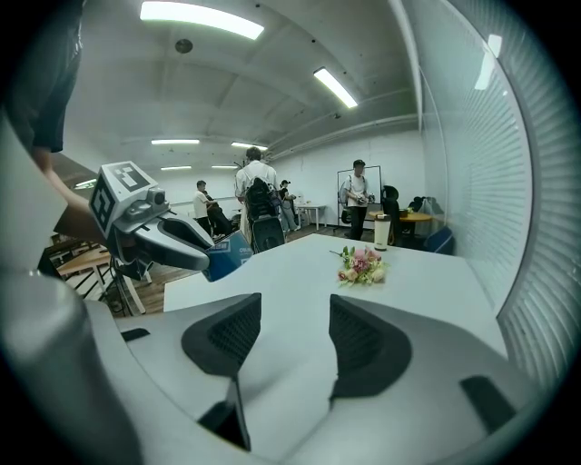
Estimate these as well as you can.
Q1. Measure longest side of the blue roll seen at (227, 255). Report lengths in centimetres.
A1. Approx. 7.2 centimetres.

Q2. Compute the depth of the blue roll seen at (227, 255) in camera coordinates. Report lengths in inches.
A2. Approx. 6.8 inches.

